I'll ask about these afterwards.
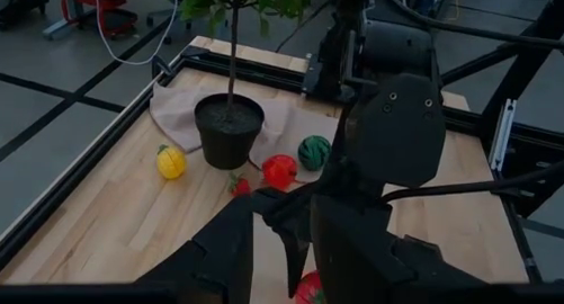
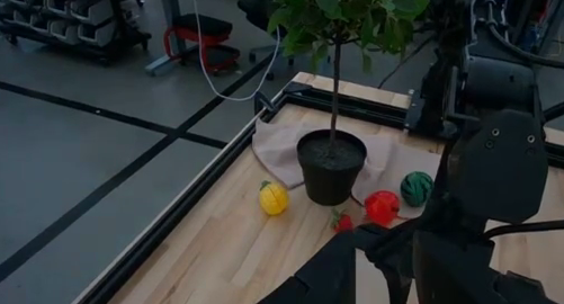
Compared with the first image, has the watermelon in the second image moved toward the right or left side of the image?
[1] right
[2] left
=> [1] right
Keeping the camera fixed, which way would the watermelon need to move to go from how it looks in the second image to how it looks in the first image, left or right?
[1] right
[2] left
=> [2] left
